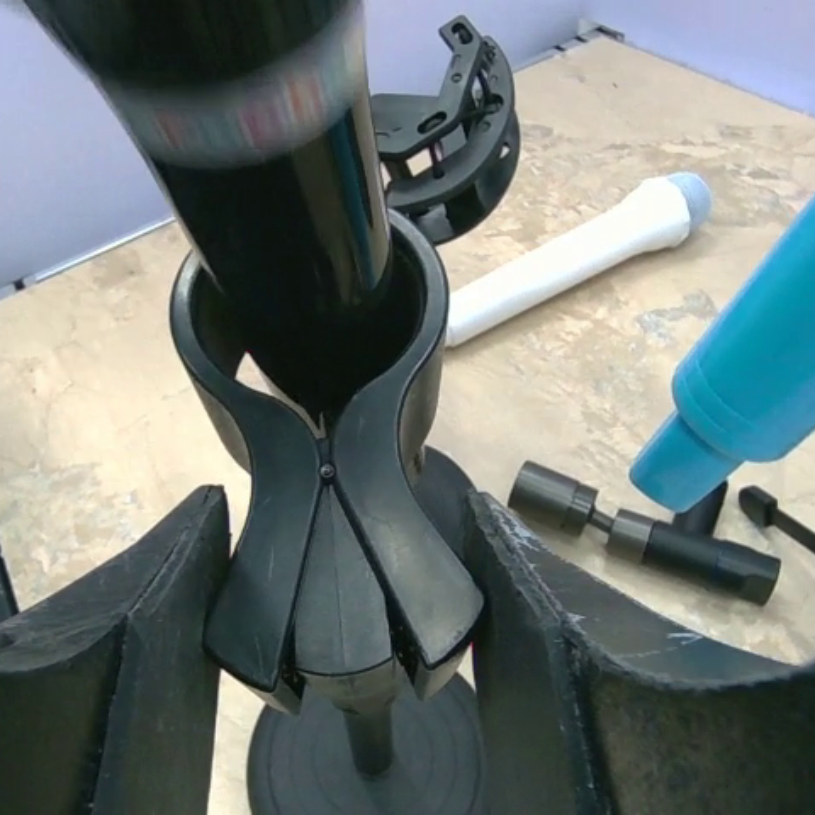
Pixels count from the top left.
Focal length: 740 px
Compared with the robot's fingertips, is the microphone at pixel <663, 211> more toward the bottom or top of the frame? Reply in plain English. The microphone at pixel <663, 211> is nearer the top of the frame than the robot's fingertips.
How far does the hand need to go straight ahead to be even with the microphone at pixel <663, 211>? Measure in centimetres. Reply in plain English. 36 cm or so.
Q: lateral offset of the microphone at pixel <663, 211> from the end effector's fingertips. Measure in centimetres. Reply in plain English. Close to 21 cm to the right.
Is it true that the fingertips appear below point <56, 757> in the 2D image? No.
